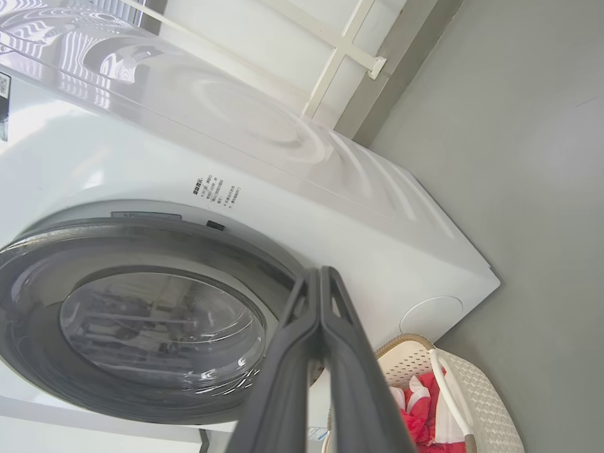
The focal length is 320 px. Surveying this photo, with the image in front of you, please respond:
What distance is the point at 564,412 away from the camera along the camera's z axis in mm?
375

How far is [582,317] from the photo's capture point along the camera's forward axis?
0.393 metres

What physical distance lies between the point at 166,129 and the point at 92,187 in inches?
4.32

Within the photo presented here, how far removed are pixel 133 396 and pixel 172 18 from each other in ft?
3.758

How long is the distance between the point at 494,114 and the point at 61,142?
0.765 metres

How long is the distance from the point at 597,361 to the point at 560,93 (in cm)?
44.7

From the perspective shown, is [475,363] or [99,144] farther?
[475,363]

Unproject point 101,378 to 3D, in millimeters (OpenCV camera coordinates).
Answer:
(-352, 266, 544)

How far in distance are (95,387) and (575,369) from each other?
28.91 inches

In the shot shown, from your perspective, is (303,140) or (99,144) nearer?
(99,144)

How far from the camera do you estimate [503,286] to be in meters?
0.511

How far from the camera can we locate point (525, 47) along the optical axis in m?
0.632

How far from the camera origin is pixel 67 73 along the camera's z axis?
33.6 centimetres

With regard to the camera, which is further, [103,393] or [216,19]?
[216,19]

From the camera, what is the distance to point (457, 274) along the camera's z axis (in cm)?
47.7

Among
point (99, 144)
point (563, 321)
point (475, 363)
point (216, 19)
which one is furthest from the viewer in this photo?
point (216, 19)

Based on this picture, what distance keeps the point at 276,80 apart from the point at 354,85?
301 mm

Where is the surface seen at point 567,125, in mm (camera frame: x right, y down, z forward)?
(445, -169, 497)

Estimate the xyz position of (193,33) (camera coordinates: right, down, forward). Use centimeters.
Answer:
(-37.4, -66.8, 105.9)

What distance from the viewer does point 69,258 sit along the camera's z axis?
353 millimetres

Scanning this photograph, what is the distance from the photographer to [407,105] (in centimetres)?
100.3

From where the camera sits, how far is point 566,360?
1.291 ft

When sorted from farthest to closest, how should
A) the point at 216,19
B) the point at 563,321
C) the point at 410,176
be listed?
the point at 216,19
the point at 410,176
the point at 563,321
